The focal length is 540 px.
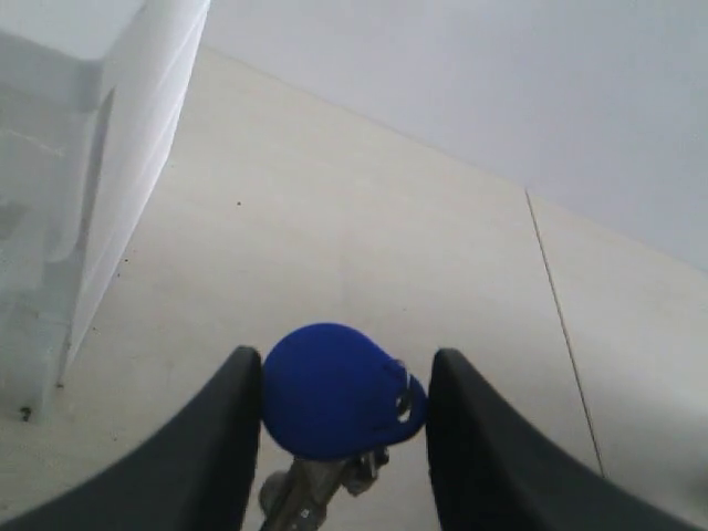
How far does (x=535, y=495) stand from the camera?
68 millimetres

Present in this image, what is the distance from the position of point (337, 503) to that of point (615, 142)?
524 millimetres

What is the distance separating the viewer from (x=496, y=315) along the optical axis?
0.521 m

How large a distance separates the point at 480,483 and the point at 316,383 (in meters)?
0.039

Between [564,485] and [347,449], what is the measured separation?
0.046m

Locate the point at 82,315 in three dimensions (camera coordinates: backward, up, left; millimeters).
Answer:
(-299, -41, 147)

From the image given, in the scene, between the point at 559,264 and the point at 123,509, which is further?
the point at 559,264

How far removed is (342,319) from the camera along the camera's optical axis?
43.7 centimetres

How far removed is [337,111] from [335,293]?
0.285 metres

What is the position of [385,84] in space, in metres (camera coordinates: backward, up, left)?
(-0.619, 0.176, -0.037)

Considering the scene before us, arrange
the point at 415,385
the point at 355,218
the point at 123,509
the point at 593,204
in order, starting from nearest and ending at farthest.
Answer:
the point at 123,509, the point at 415,385, the point at 355,218, the point at 593,204

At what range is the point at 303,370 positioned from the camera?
108 millimetres

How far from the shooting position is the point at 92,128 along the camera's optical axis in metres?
0.197

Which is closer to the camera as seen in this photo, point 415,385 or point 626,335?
point 415,385

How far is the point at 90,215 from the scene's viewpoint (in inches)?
9.31

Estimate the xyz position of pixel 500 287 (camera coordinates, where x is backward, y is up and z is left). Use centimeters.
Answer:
(-55.5, -4.8, -15.0)

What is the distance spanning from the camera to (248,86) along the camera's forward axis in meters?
0.609

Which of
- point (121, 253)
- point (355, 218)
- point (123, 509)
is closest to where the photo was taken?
point (123, 509)

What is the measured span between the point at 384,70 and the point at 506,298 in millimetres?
280

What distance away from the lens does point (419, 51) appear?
0.588 m

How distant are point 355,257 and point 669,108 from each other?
401 millimetres

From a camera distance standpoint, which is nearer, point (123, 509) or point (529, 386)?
point (123, 509)

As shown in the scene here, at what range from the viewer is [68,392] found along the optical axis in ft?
1.031
